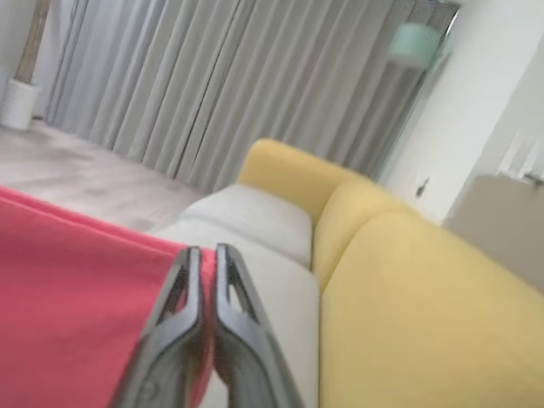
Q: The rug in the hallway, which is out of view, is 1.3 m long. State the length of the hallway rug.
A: 1.3 m
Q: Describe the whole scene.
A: A tilted view of a room shows a sofa with a yellow back and pale seat cushions, in front of long grey curtains. A gripper in the foreground is at the edge of a piece of red fabric. A white pot stands on the pale floor at the left, and a light green lampshade-like object is near the top right.
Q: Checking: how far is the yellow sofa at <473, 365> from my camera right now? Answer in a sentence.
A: I'd say 0.51m.
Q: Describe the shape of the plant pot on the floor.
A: It is roughly cylindrical, narrowing a little toward the base.
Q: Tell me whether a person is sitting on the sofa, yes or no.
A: No, nobody is sitting on the sofa.
